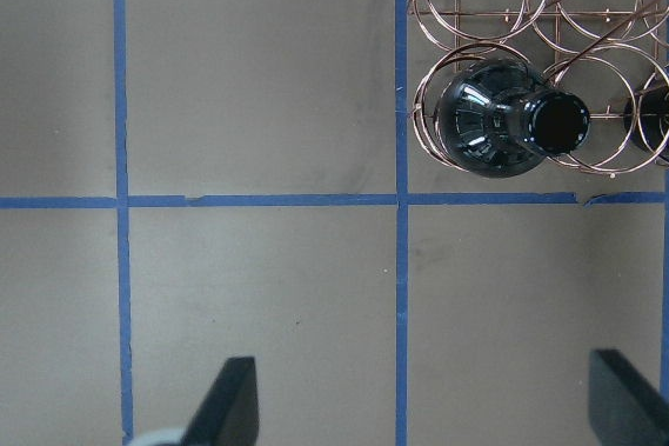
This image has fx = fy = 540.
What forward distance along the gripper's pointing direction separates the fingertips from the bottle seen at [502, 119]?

0.123 meters

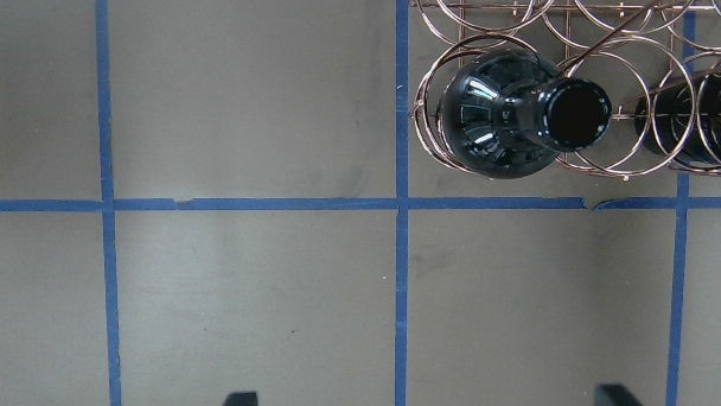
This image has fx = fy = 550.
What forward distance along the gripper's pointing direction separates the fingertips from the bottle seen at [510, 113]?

0.107 meters

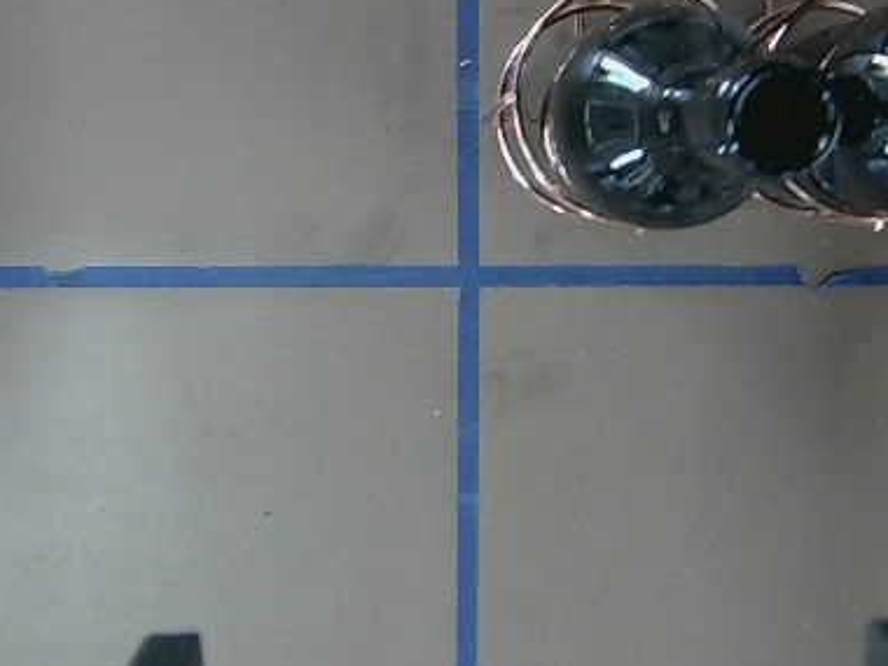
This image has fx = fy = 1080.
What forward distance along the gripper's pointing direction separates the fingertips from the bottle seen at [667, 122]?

0.146 meters

